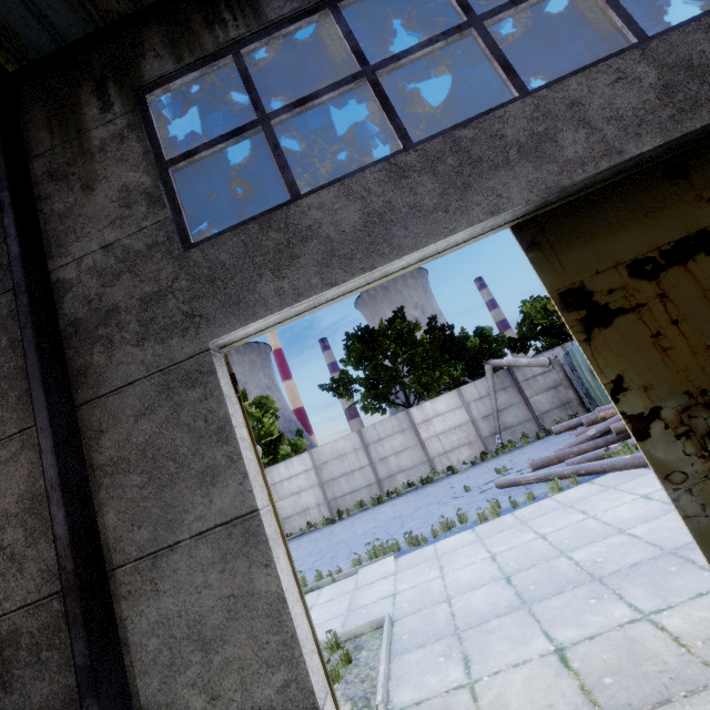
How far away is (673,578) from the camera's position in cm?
418

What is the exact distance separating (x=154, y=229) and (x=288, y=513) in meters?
18.3

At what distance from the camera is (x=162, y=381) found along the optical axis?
9.67ft

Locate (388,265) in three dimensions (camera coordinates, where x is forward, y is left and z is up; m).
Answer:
(2.93, -0.28, 0.74)

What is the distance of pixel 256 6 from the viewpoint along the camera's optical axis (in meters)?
3.70

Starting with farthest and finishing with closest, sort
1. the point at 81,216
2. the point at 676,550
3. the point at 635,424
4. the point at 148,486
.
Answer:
the point at 676,550 > the point at 81,216 > the point at 148,486 > the point at 635,424

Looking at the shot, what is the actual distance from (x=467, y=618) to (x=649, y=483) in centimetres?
484

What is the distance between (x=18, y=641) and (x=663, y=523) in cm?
778

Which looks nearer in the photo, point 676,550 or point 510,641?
point 510,641

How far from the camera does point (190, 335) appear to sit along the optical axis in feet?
9.84

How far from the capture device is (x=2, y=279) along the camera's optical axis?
340cm

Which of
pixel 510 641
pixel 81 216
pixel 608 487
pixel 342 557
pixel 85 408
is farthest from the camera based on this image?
pixel 342 557

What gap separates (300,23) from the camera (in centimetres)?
367

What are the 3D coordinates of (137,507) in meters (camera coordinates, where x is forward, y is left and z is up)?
(2.75, 1.69, -1.18)

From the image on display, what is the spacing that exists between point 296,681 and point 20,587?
2.27 m

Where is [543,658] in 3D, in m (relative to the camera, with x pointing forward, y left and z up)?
(3.81, -2.02, -3.26)

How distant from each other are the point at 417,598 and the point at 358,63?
7753 mm

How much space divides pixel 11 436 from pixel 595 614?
20.6ft

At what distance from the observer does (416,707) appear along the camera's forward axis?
386cm

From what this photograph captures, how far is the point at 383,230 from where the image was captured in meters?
2.96

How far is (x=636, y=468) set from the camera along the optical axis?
8.05 m

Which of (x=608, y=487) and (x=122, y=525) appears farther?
(x=608, y=487)

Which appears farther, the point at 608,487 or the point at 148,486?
the point at 608,487
